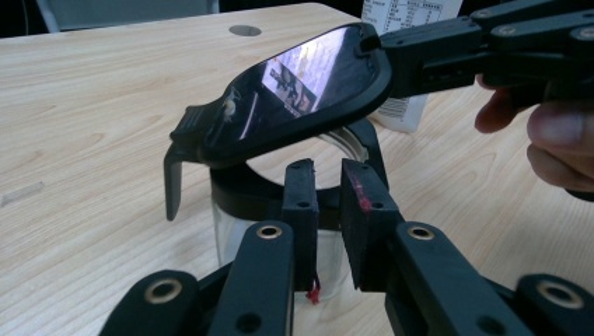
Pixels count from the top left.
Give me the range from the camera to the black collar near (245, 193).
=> About 103 millimeters from the camera.
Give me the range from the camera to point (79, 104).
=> About 274 millimeters from the camera.
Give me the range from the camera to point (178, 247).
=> About 183 millimeters from the camera.
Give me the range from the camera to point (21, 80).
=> About 291 millimeters from the camera.
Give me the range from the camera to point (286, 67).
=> About 127 millimeters from the camera.
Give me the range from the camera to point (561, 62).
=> About 100 millimeters from the camera.
